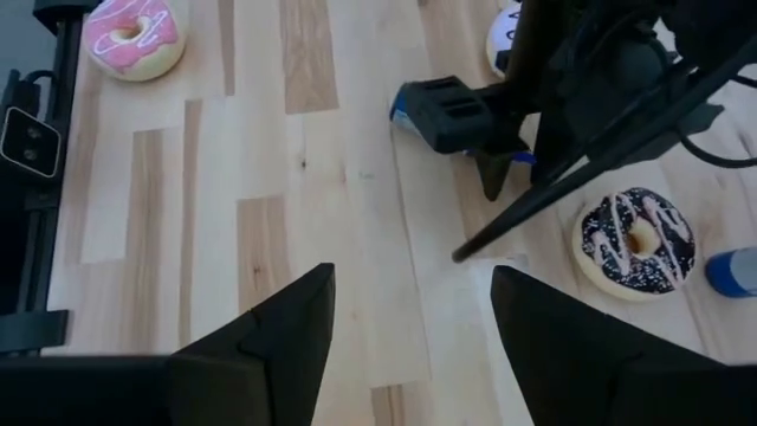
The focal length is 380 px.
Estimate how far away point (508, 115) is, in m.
0.232
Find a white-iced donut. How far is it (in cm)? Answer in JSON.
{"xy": [505, 23], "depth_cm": 33.0}
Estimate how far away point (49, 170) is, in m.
0.298
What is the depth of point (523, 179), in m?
0.316
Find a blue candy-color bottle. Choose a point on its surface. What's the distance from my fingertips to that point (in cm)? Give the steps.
Where the fingertips would meet: pixel (415, 280), depth ≈ 10.9 cm
Blue candy-color bottle: pixel (731, 266), depth ≈ 27.3 cm
Ahead = object depth - fingertip depth = 27.3 - 10.9 = 16.4 cm
Right of the fingertips ≈ 24.4 cm
Down from the fingertips ≈ 1.8 cm
Straight-line distance = √(ahead² + right² + down²) = √(16.4² + 24.4² + 1.8²) = 29.5 cm
